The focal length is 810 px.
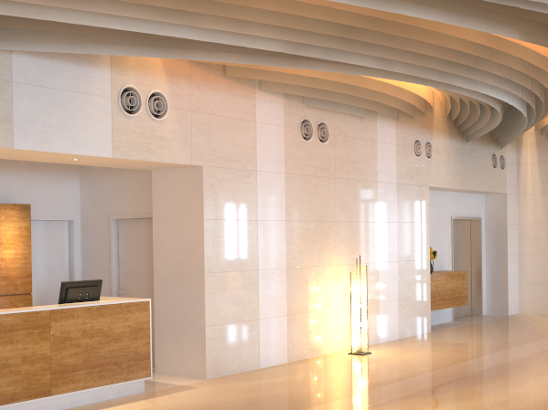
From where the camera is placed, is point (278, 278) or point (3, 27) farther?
point (278, 278)

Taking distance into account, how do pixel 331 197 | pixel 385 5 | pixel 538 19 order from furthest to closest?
1. pixel 331 197
2. pixel 538 19
3. pixel 385 5

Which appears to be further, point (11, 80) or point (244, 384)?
point (244, 384)

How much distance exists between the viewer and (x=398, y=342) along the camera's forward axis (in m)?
12.9

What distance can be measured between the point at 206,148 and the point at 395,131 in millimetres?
4604

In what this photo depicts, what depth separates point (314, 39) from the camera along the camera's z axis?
314 inches

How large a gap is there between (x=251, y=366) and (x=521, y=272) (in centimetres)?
904

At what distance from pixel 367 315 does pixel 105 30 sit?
5.91 m

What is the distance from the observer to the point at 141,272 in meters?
11.0

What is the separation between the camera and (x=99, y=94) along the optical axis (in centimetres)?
870

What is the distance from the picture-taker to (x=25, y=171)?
11.0 metres

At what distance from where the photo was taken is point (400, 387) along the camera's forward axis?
9.03m

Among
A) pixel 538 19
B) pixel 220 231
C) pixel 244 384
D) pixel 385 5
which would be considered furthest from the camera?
pixel 220 231

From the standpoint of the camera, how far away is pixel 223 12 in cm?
724

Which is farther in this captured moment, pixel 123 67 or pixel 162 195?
pixel 162 195

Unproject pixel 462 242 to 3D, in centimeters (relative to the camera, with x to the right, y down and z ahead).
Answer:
(397, 79, 1698)

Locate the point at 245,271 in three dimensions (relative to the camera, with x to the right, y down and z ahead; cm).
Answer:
(-36, 86, 1042)

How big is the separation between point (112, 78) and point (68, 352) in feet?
9.68

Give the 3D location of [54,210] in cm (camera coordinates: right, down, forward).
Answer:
(-303, 8, 1130)

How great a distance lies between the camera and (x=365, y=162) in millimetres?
12754

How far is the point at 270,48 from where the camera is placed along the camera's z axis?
25.7 ft

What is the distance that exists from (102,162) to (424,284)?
273 inches

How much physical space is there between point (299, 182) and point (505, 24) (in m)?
4.65
